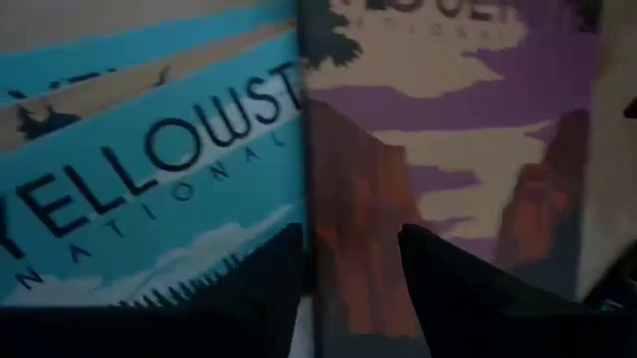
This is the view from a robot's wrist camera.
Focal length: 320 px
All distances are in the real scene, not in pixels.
**Work out how far the spot at <472, 271> is from the spot at <384, 226>.**
Roughly 60 millimeters.

**How far apart, point to point, are the spot at <291, 100> and the spot at <605, 69>?**
It comes to 249 millimeters.

**How far back from the lens is the spot at <287, 269>?**
Its depth is about 78 millimeters.

**Pick the farther one: the spot at <618, 111> or the spot at <291, 100>.**
The spot at <618, 111>.

**the spot at <605, 69> further from lens than the spot at <472, 271>**
yes

**the spot at <517, 270> further than 110 millimeters from cam**
yes

**What's the depth of the spot at <384, 226> in this frame?**
It's 130 millimeters away.

